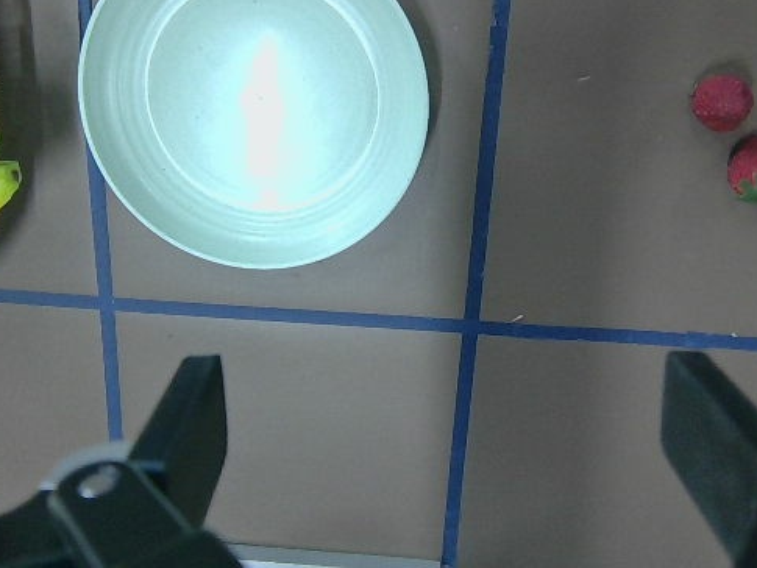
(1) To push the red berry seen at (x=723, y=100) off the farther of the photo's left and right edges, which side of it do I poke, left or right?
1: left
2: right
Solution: 2
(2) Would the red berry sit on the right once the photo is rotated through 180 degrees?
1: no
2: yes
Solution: 1
